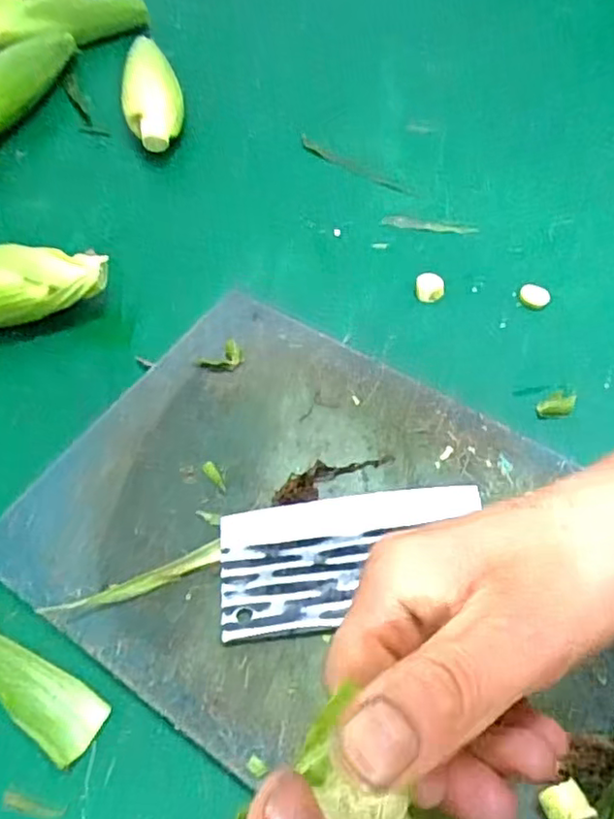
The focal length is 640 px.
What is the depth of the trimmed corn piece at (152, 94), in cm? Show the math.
Endpoints: (152, 38), (152, 153)
Actual span: about 13.5 cm
Apparent span = 153 - 38 = 115 px
Distance = focal length * actual span / apparent span = 640 * 13.5 / 115 = 75.1 cm
